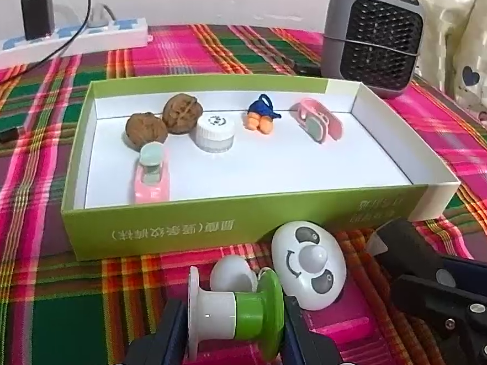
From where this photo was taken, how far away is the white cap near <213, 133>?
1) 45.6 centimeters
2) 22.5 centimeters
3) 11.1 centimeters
2) 22.5 centimeters
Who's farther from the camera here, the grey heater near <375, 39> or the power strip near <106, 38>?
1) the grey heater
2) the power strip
2) the power strip
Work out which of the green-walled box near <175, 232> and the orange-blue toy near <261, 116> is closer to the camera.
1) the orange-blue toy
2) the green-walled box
2) the green-walled box
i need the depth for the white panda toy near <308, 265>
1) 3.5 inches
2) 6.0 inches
2) 6.0 inches
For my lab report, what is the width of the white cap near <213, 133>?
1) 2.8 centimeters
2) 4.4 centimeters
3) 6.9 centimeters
1) 2.8 centimeters
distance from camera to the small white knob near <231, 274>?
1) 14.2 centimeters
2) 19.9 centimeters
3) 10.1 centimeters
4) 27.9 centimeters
1) 14.2 centimeters
